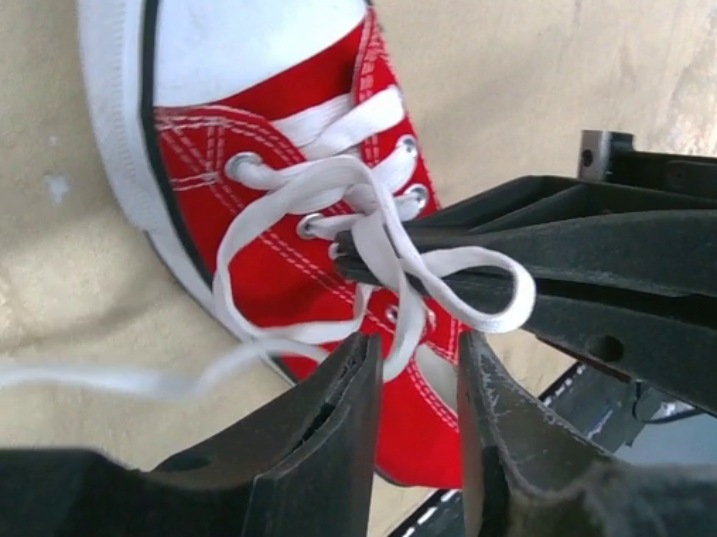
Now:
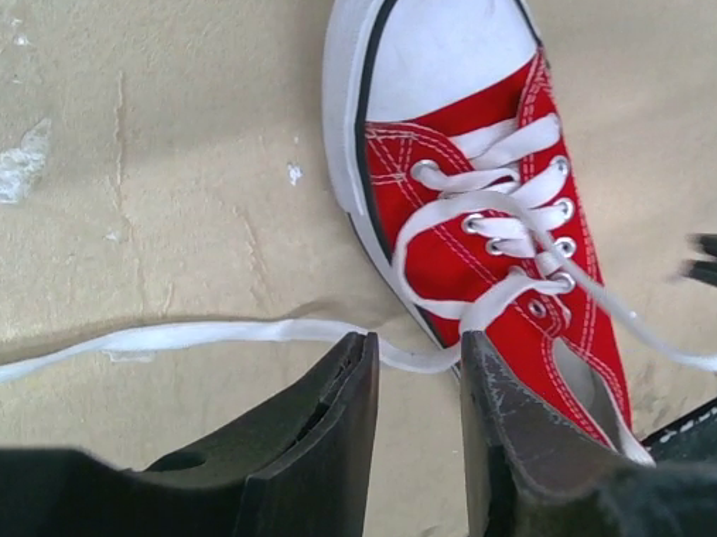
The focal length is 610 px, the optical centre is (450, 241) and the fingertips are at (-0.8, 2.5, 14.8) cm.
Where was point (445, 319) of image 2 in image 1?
[290, 346]
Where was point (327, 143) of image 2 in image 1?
[101, 141]
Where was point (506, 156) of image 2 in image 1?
[345, 140]
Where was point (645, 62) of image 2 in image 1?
[475, 30]
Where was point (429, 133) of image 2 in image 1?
[244, 117]
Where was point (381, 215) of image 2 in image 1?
[191, 228]
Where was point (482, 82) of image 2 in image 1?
[306, 49]
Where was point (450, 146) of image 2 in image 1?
[273, 132]
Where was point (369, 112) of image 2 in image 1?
[158, 94]
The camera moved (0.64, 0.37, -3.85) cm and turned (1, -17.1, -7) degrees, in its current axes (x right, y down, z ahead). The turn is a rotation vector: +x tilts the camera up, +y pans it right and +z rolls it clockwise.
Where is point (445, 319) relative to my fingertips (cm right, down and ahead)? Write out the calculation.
Same point in image 1: (290, 346)
Lens distortion: small
With the camera's turn undone = (290, 346) rotated by (-1, 17.1, 7) degrees = (463, 344)
Disparity in y = 344 - 319 = 25 px
Pixels from centre = 344 - 241 = 103 px
Depth = (focal length * move down - pixels from centre * move ahead) / disparity = (610 * 0.37 - 103 * (-3.85)) / 25 = (225.7 - (-396.55)) / 25 = 622.25 / 25 = 24.9 cm
Right of the camera = (x - centre x) * depth / focal length = (445 - 450) * 24.9 / 610 = -0.2 cm
Down from the camera = (y - centre y) * depth / focal length = (319 - 241) * 24.9 / 610 = 3.2 cm
Offset = (right, down, depth) - fingertips = (-0.2, 3.2, 24.9) - (-0.8, 2.5, 14.8) = (0.6, 0.7, 10.1) cm
Between the fingers? no
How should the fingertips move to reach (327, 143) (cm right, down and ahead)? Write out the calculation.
Same point in image 1: (101, 141)
Lens distortion: small
With the camera's turn undone = (101, 141) rotated by (-1, 17.1, 7) degrees = (325, 135)
Disparity in y = 135 - 143 = -8 px, too small to triangulate
Estimated depth: about 21.4 cm
Right of the camera = (x - centre x) * depth / focal length = (327 - 450) * 21.4 / 610 = -4.3 cm
Down from the camera = (y - centre y) * depth / focal length = (143 - 241) * 21.4 / 610 = -3.4 cm
Offset = (right, down, depth) - fingertips = (-4.3, -3.4, 21.4) - (-0.8, 2.5, 14.8) = (-3.5, -5.9, 6.6) cm
Between the fingers? no
